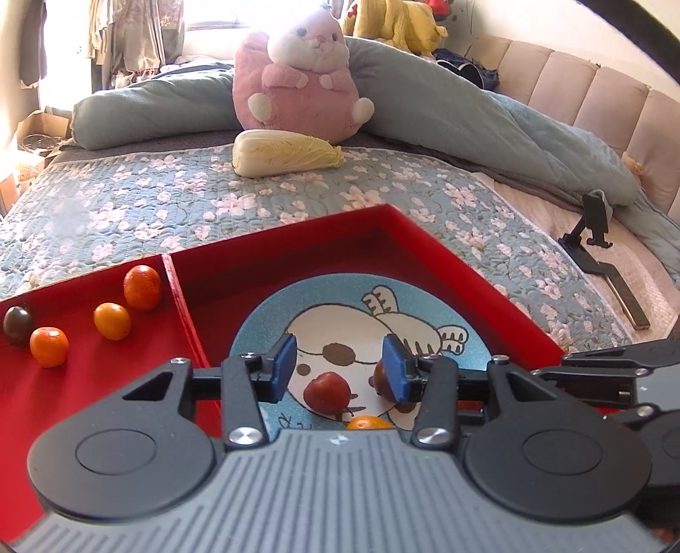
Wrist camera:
### The spot at pixel x=503, y=363 and the spot at pixel x=547, y=72: how much farther off is the second one? No need to be exact.
110 cm

### Quick one: depth of the spot at pixel x=451, y=324? No need to be exact.
27 cm

### If I drew a straight line from the spot at pixel x=119, y=311 to the spot at pixel x=174, y=306, how long would it be? No need to be exact.
5 cm

### Checking: how far is the spot at pixel x=273, y=291 from my camera right now? No need to be exact.
30 cm

### Camera-wise, the spot at pixel x=426, y=423 or the spot at pixel x=174, y=306, which is closer?
the spot at pixel x=426, y=423

### Work out how far the spot at pixel x=451, y=324 is from the spot at pixel x=273, y=291. No need to be exact.
17 cm

